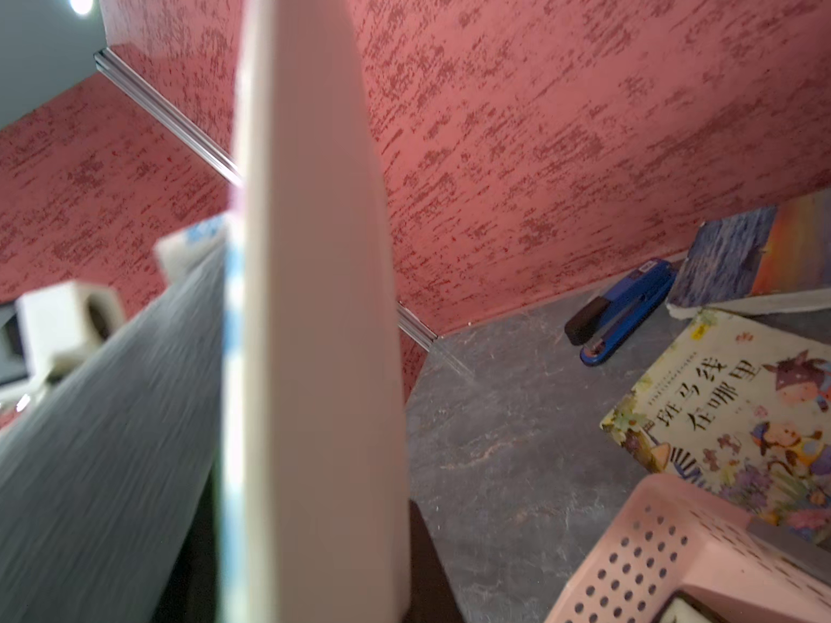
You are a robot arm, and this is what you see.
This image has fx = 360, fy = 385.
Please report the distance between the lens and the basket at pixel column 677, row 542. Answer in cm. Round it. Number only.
29
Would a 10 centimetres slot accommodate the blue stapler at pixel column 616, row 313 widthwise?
Yes
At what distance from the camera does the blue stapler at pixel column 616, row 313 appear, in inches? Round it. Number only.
18
